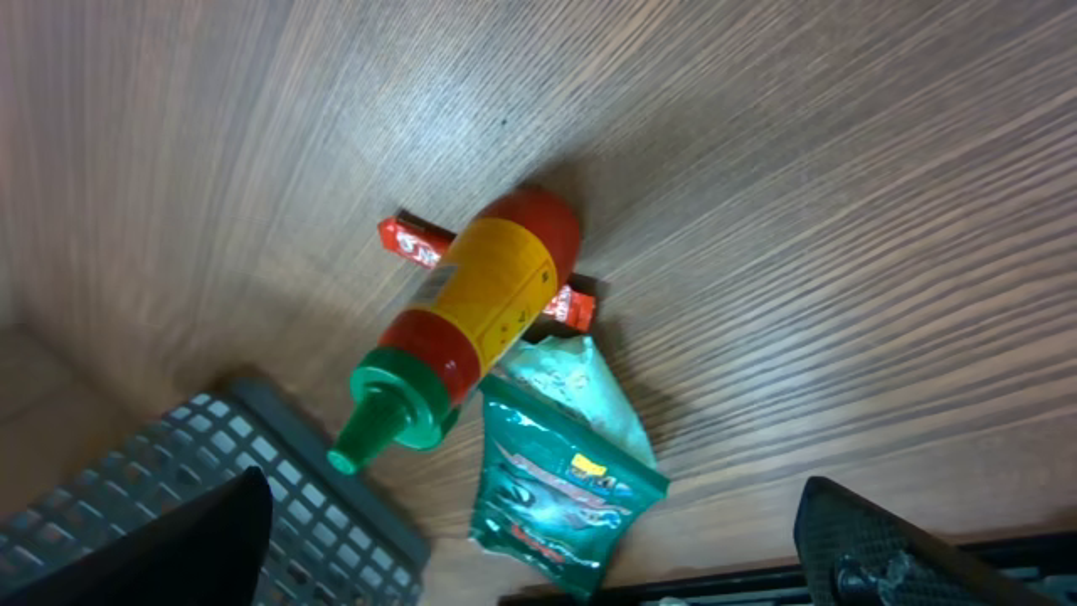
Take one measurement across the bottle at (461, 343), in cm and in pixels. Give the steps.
Physical size ≈ 4.4 cm
Edges: (409, 303), (490, 366)
Size in pixels = √((490 - 409)² + (366 - 303)²) = 103 px
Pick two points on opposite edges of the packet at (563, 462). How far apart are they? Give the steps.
Physical size ≈ 13.1 cm
Edges: (484, 405), (636, 515)
Size in pixels = √((636 - 484)² + (515 - 405)²) = 188 px
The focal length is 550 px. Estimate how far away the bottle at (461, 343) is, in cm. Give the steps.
Distance from the camera = focal length × physical size / size in pixels = 550 × 4.4 / 103 = 23.5 cm
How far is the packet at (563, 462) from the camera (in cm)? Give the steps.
Distance from the camera = focal length × physical size / size in pixels = 550 × 13.1 / 188 = 38.3 cm
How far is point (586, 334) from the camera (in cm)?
35.9
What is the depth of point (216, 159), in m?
0.410
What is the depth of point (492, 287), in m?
0.243
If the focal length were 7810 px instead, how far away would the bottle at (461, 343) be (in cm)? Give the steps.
Distance from the camera = focal length × physical size / size in pixels = 7810 × 4.4 / 103 = 333.6 cm
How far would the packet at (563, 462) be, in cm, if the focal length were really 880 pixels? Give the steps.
Distance from the camera = focal length × physical size / size in pixels = 880 × 13.1 / 188 = 61.3 cm
